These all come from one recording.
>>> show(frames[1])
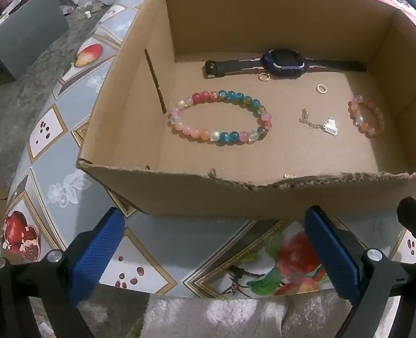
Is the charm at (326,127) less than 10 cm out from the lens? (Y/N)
N.
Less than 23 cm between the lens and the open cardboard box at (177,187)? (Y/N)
Y.
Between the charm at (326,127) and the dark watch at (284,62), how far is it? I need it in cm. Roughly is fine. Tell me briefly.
Somewhere around 9 cm.
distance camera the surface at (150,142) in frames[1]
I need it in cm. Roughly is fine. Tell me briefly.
18 cm or so.
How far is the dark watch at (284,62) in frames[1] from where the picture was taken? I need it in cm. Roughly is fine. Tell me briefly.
Roughly 24 cm.
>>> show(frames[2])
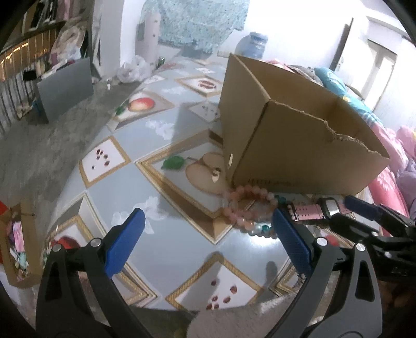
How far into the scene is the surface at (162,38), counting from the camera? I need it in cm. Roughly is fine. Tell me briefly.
The surface at (162,38) sits about 153 cm away.
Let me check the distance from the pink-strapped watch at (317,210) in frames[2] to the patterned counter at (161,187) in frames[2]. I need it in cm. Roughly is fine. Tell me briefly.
roughly 20 cm
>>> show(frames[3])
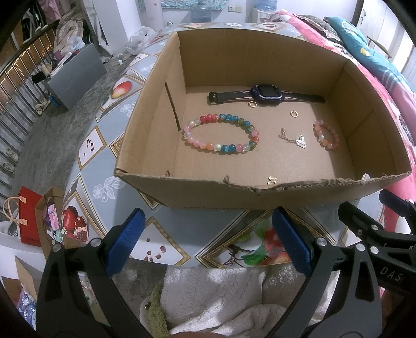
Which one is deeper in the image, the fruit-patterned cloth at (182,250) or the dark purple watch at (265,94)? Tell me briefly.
The dark purple watch is further.
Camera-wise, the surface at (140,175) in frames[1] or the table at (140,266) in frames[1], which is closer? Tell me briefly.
Pretty sure it's the surface at (140,175) in frames[1].
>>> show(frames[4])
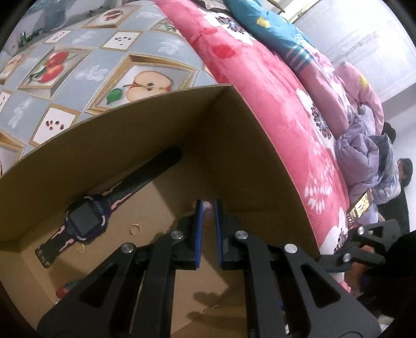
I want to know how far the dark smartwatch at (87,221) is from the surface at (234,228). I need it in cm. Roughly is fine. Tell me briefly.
~14 cm
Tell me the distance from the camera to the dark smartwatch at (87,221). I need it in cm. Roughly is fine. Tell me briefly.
Estimated at 12 cm.
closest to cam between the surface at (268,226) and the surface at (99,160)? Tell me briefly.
The surface at (99,160), I think.
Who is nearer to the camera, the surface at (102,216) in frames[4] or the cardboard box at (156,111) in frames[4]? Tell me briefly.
Closer: the cardboard box at (156,111) in frames[4]
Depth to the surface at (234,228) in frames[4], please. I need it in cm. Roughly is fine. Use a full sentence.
The camera is 9 cm from the surface at (234,228) in frames[4].
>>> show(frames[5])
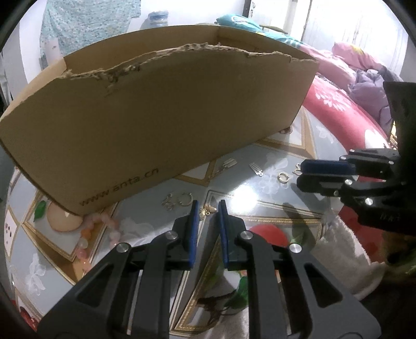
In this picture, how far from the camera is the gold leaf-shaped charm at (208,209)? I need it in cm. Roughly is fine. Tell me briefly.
Depth: 13 cm.
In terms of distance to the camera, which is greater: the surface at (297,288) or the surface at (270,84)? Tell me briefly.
Looks like the surface at (270,84).
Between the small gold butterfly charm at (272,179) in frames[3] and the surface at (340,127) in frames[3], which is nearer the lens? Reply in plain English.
Should be the small gold butterfly charm at (272,179) in frames[3].
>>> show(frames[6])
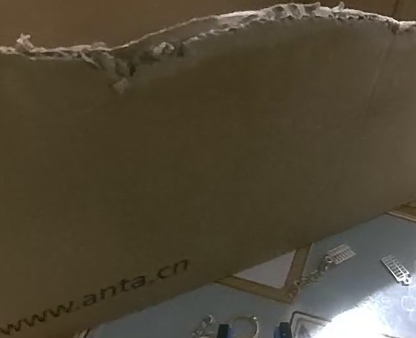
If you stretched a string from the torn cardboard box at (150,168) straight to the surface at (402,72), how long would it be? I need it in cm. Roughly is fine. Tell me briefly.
Roughly 9 cm in a straight line.
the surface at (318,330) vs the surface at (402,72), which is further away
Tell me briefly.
Probably the surface at (318,330).
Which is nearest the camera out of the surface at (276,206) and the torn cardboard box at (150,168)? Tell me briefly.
The torn cardboard box at (150,168) sits closer.
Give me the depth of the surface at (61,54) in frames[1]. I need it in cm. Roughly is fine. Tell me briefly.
The depth is 104 cm.
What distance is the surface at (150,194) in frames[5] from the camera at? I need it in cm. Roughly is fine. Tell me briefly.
13 cm.
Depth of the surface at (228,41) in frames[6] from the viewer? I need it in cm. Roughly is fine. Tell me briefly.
The depth is 9 cm.
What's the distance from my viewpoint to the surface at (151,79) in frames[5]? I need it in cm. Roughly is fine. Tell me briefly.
Approximately 7 cm.
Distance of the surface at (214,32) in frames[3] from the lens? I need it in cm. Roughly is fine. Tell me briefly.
The depth is 17 cm.
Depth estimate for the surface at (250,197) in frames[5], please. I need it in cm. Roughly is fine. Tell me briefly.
It's roughly 14 cm from the lens.
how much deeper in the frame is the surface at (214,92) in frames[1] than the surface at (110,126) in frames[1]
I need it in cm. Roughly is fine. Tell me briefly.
12 cm.
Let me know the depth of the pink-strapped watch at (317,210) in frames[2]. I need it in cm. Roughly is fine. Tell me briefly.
It's about 17 cm away.
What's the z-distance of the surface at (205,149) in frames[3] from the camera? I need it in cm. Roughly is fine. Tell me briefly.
Around 21 cm.
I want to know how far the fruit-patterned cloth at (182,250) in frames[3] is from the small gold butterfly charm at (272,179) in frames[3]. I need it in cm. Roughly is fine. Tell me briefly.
About 14 cm.
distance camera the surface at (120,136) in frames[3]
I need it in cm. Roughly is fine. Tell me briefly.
That's 23 cm.
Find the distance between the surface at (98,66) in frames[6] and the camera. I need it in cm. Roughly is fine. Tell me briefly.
Looks like 8 cm.
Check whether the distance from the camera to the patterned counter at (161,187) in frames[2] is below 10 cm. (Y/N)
N.
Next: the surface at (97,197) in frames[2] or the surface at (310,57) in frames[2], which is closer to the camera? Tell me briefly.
Should be the surface at (97,197) in frames[2].
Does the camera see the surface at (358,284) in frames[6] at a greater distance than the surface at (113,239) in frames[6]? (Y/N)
Y.
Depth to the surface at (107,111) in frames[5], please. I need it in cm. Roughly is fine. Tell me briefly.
6 cm, roughly.
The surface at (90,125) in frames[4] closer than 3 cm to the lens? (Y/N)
N.
